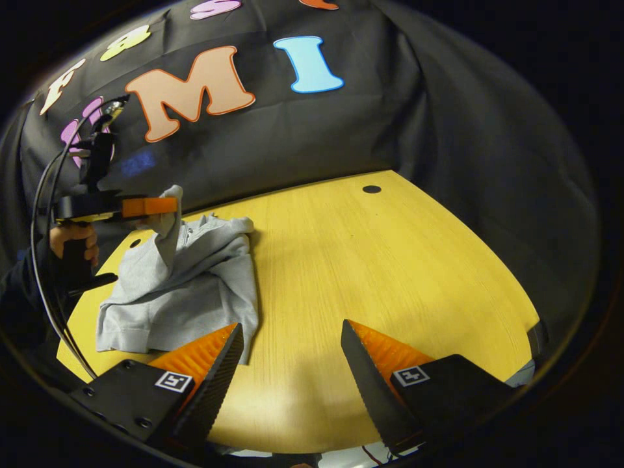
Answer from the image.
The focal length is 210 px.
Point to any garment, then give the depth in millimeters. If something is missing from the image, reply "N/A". 183,286, 338 millimetres
